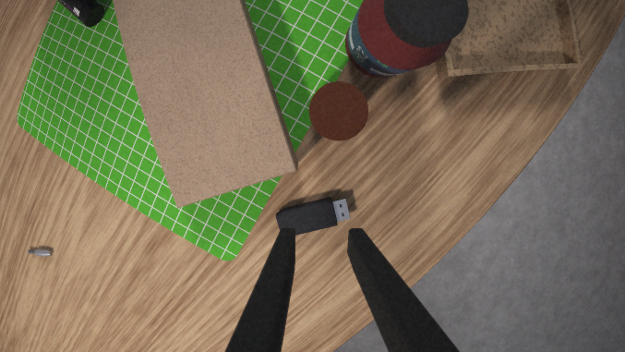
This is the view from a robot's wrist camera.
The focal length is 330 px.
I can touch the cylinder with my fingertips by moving one centimetre right, five centimetres up and two centimetres forward.
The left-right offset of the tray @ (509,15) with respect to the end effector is fourteen centimetres right.
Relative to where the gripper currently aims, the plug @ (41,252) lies twenty-four centimetres left and six centimetres down.
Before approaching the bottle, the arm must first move three centimetres right and eight centimetres up.
